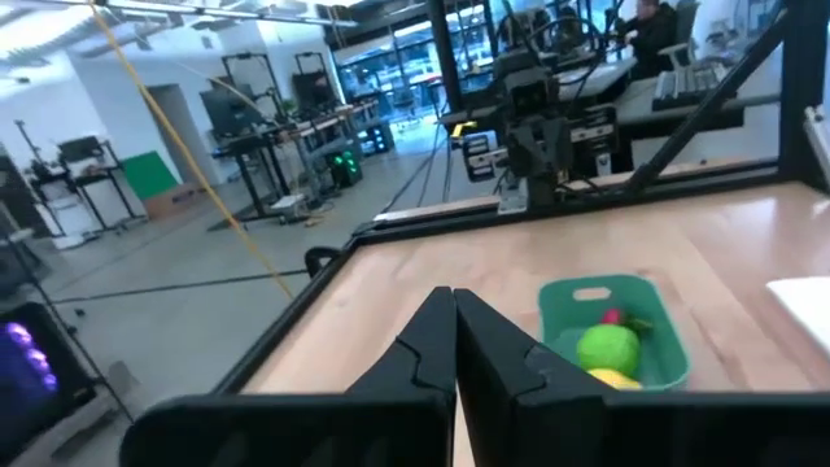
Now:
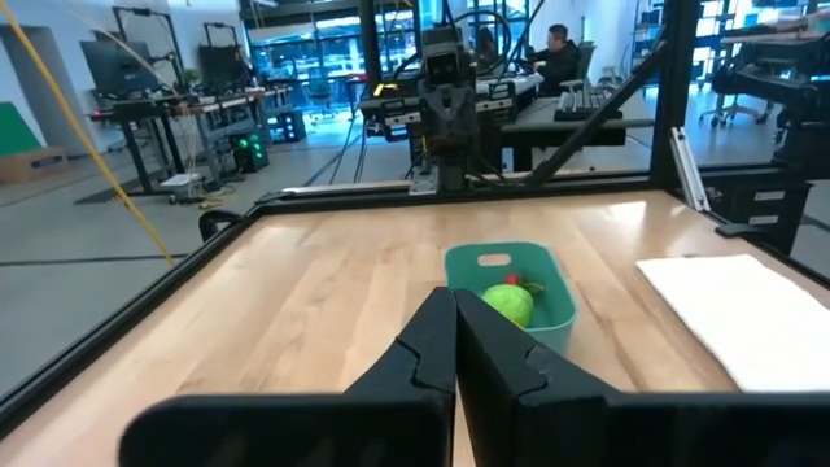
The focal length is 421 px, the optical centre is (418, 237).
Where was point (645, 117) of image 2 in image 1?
[767, 93]
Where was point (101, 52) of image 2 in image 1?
[216, 98]
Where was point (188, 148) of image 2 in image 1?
[291, 171]
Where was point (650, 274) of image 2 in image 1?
[785, 297]
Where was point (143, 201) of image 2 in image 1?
[259, 224]
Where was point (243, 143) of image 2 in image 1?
[338, 160]
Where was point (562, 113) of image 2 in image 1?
[661, 102]
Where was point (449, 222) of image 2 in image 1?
[542, 242]
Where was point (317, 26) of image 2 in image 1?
[395, 36]
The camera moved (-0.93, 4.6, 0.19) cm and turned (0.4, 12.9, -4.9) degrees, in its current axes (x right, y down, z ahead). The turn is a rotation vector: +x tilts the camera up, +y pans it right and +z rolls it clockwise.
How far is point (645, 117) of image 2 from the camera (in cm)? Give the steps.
Match in image 1: (767, 93)
Lens distortion: small
Corrected for the turn = (767, 93) rotated by (-0.4, -12.9, 4.9) degrees = (639, 138)
Shift in y = 138 - 117 = 21 px
Pixels from centre = 138 - 237 = -99 px
Depth = (focal length * move down - pixels from centre * move ahead) / shift = (421 * 4.6 - (-99) * 0.19) / 21 = (1936.6 - (-18.81)) / 21 = 1955.41 / 21 = 93.1 cm
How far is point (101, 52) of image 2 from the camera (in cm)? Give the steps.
Match in image 1: (216, 98)
Lens distortion: small
Corrected for the turn = (216, 98) rotated by (-0.4, -12.9, 4.9) degrees = (99, 57)
Shift in y = 57 - 52 = 5 px, too small to triangulate
Depth ~ 365.5 cm
